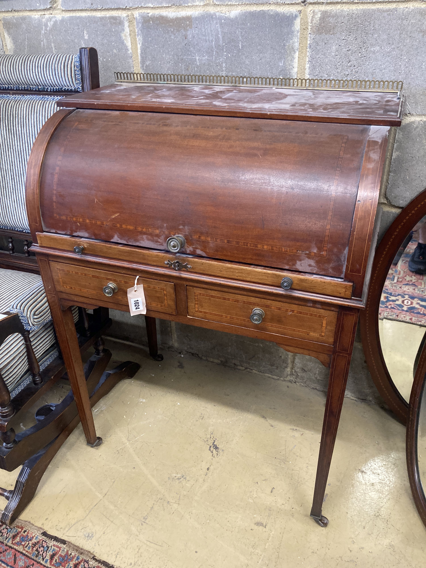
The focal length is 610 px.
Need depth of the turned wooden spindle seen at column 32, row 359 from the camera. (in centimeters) 165.1 centimeters.
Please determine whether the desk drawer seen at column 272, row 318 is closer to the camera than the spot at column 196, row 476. yes
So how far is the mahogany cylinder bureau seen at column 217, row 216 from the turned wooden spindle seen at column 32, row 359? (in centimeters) The distance is about 70.8 centimeters.
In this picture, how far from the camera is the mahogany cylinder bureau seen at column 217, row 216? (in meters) 1.290 meters from the camera.
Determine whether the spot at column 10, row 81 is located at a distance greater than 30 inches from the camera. yes
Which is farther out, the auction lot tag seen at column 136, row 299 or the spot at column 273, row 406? The spot at column 273, row 406 sits farther back.
